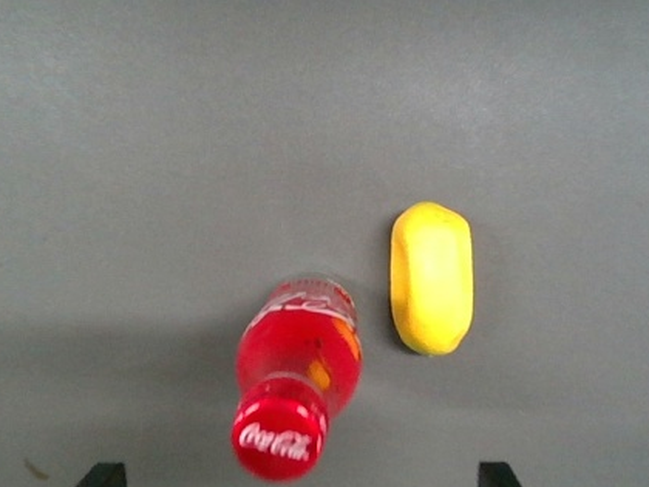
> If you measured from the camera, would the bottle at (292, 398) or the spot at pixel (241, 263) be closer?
the bottle at (292, 398)
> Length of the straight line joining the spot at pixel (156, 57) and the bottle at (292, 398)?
approximately 9.6 in
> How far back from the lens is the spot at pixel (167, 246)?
approximately 13.9 in
